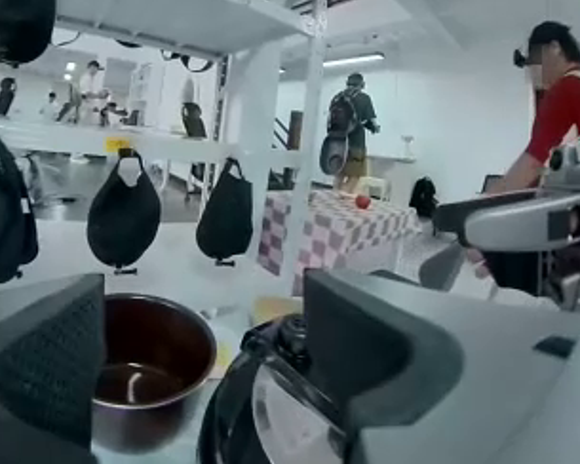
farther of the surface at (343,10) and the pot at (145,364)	the surface at (343,10)
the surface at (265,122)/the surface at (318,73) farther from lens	the surface at (265,122)
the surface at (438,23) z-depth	108.2 inches
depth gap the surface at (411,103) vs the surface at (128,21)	127.8 inches
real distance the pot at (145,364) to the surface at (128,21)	41.3 inches
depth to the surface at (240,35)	33.1 inches
